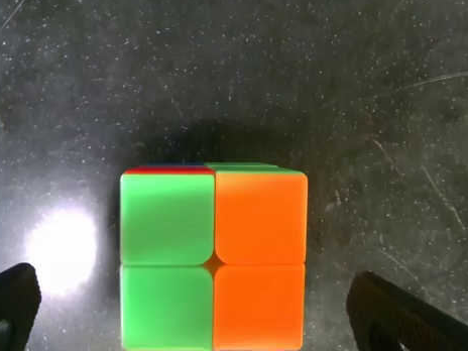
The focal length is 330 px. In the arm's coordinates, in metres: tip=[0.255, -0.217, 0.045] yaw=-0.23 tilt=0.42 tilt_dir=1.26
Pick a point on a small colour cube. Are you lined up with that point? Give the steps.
Small colour cube: pixel (214, 255)
Spot straight below the gripper: (195, 274)
Error right in the picture: about 0.005 m
Error up in the picture: about 0.008 m
Picture right, in the arm's axes = (cos(yaw), sin(yaw)) = (cos(-0.23), sin(-0.23)) = (0.974, -0.228)
Picture up, in the arm's axes = (-sin(yaw), cos(yaw)) = (0.228, 0.974)
Move = error right * picture right + error up * picture up = 0.005 * (0.974, -0.228) + 0.008 * (0.228, 0.974) = (0.007, 0.007) m
Target = tip + move = (0.255, -0.217) + (0.007, 0.007) = (0.262, -0.210) m
Length of the move = sqrt(0.007^2 + 0.007^2) = 0.010 m
Lined up (within 0.02 m)? 0.010 < 0.02, so yes
